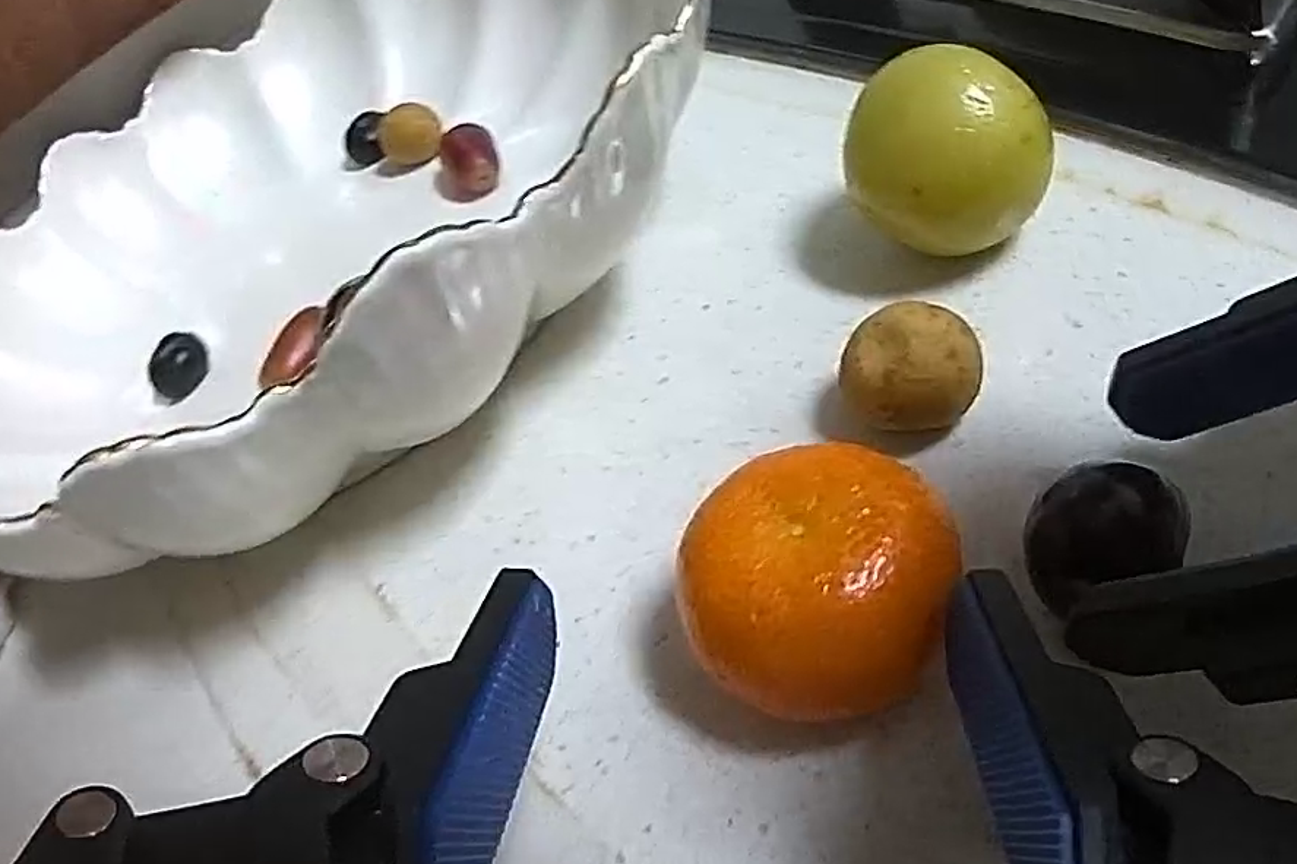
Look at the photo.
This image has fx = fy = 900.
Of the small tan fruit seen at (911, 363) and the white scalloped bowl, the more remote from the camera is the white scalloped bowl.
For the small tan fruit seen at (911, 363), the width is 1 in.
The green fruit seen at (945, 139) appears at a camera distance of 7 in.
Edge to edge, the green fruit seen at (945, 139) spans 2 in.
